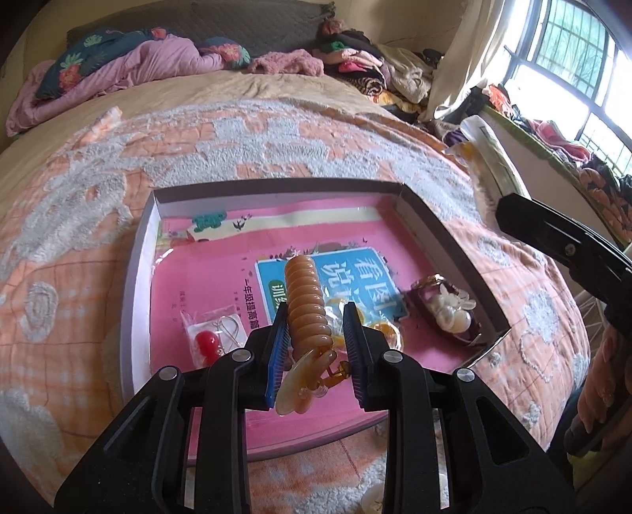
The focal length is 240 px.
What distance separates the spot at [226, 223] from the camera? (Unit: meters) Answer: 0.230 metres
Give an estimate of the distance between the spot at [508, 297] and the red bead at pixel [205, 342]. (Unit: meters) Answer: 0.338 metres
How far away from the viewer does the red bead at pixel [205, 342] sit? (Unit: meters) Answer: 0.132 metres
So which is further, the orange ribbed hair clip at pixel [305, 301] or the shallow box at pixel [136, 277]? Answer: the shallow box
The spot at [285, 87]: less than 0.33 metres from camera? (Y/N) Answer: N
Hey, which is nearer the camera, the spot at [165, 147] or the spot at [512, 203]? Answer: the spot at [512, 203]
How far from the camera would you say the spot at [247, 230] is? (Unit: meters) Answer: 0.230 metres
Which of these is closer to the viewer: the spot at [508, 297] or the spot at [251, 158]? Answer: the spot at [508, 297]
